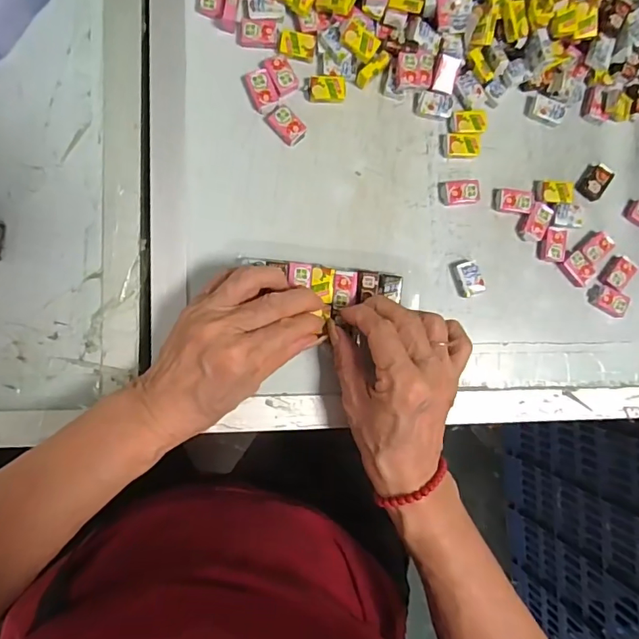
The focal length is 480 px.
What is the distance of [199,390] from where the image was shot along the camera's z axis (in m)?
0.285

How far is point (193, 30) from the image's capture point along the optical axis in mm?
339

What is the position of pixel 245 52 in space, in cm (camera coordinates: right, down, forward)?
(-5.3, -19.4, 34.5)

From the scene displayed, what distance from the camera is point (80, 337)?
33.1 cm

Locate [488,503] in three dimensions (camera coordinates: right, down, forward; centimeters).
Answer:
(37.2, 40.4, 108.3)

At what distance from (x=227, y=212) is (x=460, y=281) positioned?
0.179m

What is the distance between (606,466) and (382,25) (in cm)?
77.5

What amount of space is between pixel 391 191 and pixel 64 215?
233 mm

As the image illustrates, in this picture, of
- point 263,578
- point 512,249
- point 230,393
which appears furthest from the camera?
point 512,249

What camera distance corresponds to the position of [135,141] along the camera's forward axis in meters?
0.334

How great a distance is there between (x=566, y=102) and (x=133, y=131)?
0.325 metres

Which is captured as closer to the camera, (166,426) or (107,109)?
(166,426)

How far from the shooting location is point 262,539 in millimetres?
358

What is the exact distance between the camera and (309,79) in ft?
1.141

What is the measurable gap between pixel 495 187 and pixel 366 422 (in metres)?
0.207

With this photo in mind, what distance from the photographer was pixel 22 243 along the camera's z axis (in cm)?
32.6

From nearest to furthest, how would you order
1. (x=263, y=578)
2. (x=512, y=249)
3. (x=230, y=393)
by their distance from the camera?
(x=230, y=393) < (x=263, y=578) < (x=512, y=249)

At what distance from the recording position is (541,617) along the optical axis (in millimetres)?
1026

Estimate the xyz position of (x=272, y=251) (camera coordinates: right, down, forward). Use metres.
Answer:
(-0.034, -0.050, 0.350)

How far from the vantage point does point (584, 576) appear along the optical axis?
2.918 feet

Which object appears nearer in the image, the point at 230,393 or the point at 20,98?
the point at 230,393

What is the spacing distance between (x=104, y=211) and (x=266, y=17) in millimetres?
179

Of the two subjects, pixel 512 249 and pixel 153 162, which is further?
pixel 512 249
